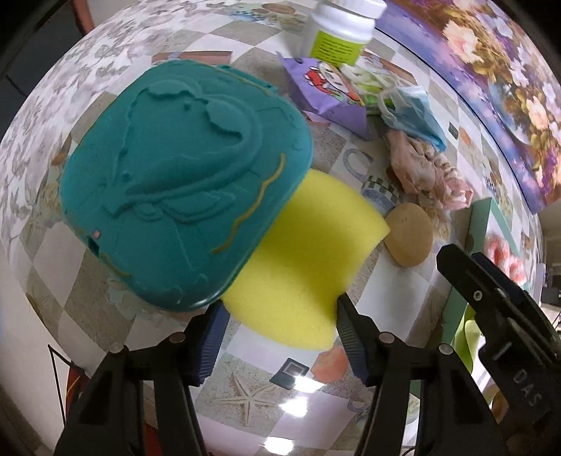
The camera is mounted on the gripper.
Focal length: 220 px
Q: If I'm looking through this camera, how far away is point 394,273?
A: Measured from the camera, point 394,273 is 15.5 cm away.
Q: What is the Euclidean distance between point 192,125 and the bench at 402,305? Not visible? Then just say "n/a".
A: n/a
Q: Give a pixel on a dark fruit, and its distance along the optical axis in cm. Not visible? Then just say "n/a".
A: n/a
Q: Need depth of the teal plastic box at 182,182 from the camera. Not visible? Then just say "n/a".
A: Looking through the camera, the teal plastic box at 182,182 is about 5.2 cm away.
